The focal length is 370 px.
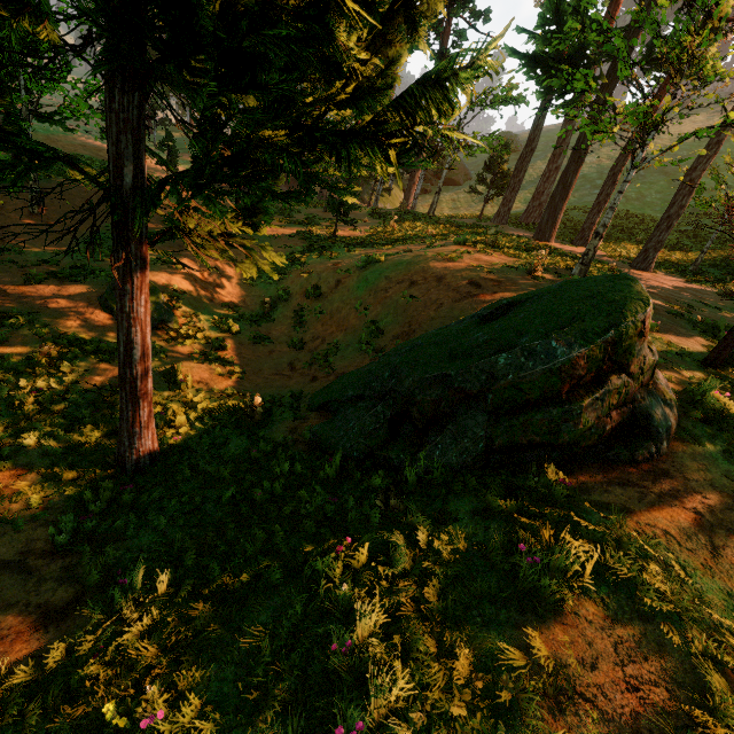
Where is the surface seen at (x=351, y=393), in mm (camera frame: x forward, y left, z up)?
(8070, 340, -593)

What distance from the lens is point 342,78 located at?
3.08 m

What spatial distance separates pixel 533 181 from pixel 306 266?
40681 mm

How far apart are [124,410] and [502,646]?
19.9 ft

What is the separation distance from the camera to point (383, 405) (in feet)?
19.4

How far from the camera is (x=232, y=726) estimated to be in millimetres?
2809

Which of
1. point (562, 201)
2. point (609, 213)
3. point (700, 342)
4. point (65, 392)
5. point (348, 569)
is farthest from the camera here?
point (562, 201)

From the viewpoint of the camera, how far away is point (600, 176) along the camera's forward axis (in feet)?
126

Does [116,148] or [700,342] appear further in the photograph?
[700,342]

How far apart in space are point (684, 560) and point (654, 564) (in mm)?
350

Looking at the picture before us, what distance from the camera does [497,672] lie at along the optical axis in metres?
2.94

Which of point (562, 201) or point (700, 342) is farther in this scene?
point (562, 201)

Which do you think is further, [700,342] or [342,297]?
[342,297]

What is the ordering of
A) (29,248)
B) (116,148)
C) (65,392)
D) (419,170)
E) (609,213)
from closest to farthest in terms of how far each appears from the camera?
1. (116,148)
2. (65,392)
3. (609,213)
4. (29,248)
5. (419,170)

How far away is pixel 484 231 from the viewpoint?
763 inches

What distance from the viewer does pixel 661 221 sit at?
15.6m

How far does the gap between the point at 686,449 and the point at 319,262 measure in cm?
1335

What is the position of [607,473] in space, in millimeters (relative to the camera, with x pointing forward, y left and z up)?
(4613, -3020, -1334)

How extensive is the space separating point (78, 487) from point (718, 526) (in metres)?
8.64

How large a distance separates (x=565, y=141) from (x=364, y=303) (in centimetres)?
2406

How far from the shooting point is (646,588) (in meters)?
3.33

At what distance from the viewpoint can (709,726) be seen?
2.54m

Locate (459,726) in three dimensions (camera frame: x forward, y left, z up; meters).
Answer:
(2.65, -0.67, -2.60)
